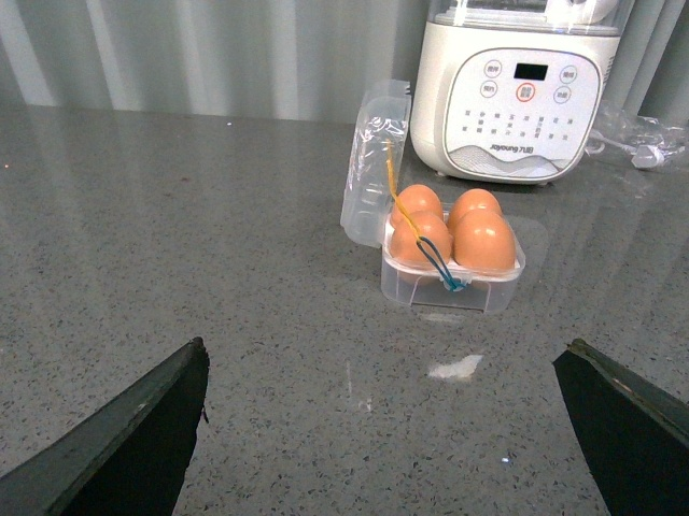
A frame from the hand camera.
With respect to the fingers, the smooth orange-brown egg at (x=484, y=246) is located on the right.
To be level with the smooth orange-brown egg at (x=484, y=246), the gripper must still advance 6.8 in.
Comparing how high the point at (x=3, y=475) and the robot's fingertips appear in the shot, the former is lower.
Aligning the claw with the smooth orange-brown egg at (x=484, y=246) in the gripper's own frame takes 3.3 in to the right and 2.4 in down.
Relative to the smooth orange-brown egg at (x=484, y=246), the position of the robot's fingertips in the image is lower.
